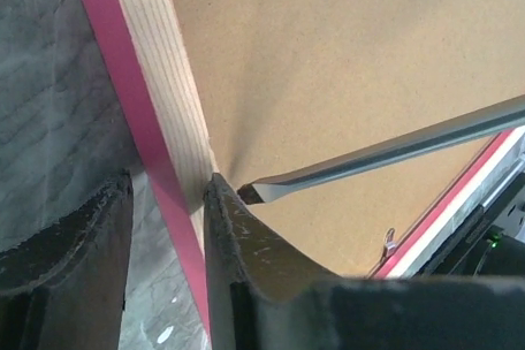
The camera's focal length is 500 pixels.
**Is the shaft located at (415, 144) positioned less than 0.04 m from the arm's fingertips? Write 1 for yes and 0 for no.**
0

